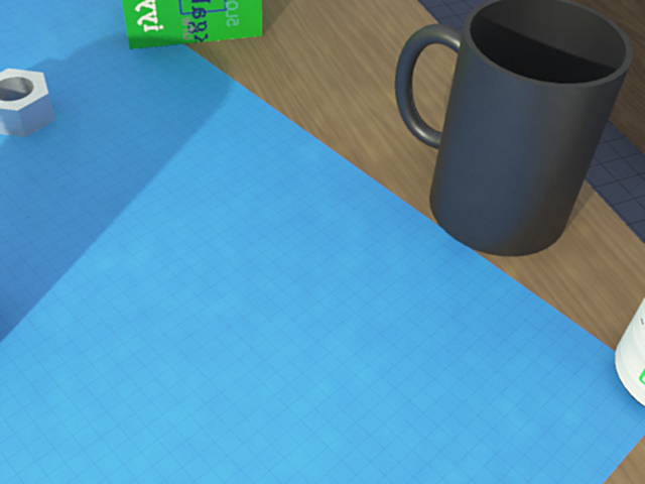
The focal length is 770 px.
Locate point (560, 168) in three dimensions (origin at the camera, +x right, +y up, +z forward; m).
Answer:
(0.115, 0.035, 0.371)

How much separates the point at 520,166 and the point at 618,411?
12.2 cm

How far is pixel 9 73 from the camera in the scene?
1.553 ft

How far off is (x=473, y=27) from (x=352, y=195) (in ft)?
0.383

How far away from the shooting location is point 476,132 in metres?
0.370

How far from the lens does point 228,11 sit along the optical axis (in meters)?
0.528

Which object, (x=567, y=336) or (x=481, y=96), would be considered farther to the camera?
(x=567, y=336)

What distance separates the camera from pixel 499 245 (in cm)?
40.9

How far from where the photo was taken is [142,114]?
1.588ft

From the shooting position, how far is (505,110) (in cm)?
35.0

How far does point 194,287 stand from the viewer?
0.391 meters

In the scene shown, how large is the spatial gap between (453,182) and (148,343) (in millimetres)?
175

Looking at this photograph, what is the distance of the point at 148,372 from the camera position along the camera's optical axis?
1.168ft

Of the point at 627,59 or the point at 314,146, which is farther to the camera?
the point at 314,146

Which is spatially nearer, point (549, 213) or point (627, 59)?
point (627, 59)

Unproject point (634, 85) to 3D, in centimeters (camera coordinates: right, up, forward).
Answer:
(61.8, 31.0, 151.9)

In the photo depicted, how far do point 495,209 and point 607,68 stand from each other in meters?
0.088
